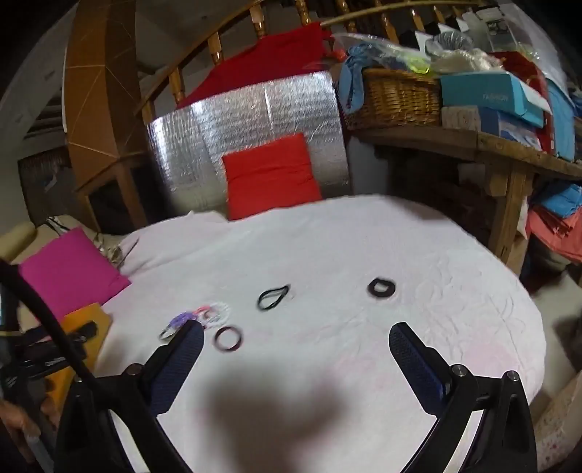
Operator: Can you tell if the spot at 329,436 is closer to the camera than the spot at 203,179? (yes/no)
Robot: yes
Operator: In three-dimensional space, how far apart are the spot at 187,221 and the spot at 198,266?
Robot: roughly 28.6 cm
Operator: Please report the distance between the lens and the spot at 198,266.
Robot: roughly 56.8 cm
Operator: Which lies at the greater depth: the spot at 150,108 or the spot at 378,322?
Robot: the spot at 150,108
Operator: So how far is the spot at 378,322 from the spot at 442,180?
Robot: roughly 80.7 cm
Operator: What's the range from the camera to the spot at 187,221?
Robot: roughly 76.3 cm
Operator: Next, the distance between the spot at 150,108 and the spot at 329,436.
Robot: roughly 150.2 cm
